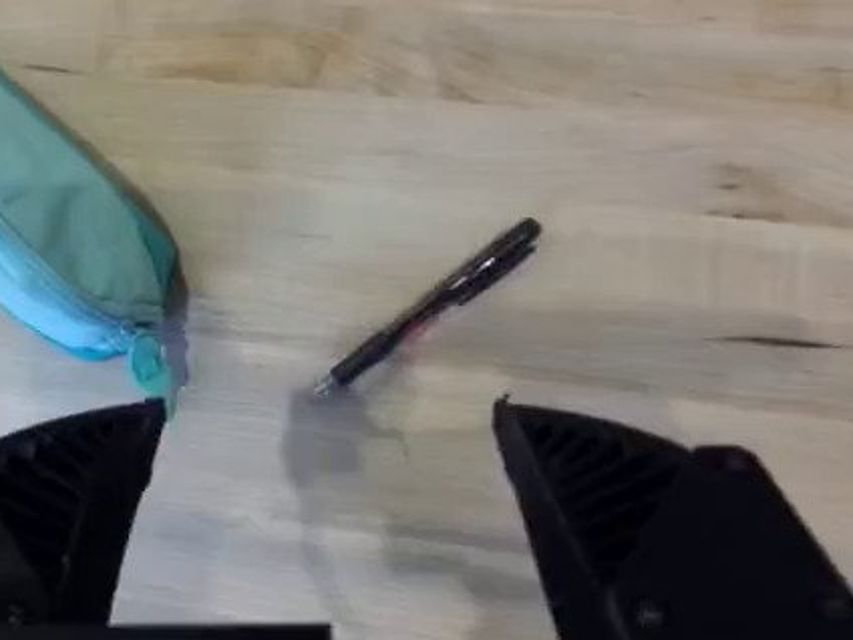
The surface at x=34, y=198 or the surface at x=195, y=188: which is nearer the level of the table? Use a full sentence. The one that's lower is the surface at x=195, y=188.
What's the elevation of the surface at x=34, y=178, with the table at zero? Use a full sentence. Measured up from the table, the surface at x=34, y=178 is at 71 mm.
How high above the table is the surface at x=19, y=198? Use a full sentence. Relative to the table, the height of the surface at x=19, y=198 is 82 mm.
